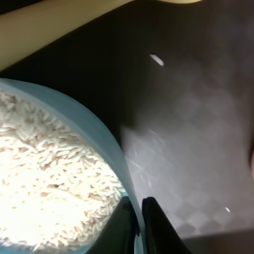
- For this image, determine the depth of the point at (108, 10). Use inches.
- In this image, the depth of the point at (108, 10) is roughly 3.9 inches.
- Has the point at (41, 196) got more than 2 inches of space between it and the camera?
- yep
- As seen in the photo, which lies farther from the camera: the point at (54, 76) or the point at (180, 191)?
- Depth comparison of the point at (54, 76) and the point at (180, 191): the farther is the point at (180, 191).
- What distance is the point at (197, 214) from the camera at (inches)?
- From the lens, the point at (197, 214) is about 5.8 inches away.
- Depth-wise, which is further back, the point at (176, 236) or the point at (248, 54)?
- Of the pair the point at (176, 236) and the point at (248, 54), the one farther out is the point at (248, 54).
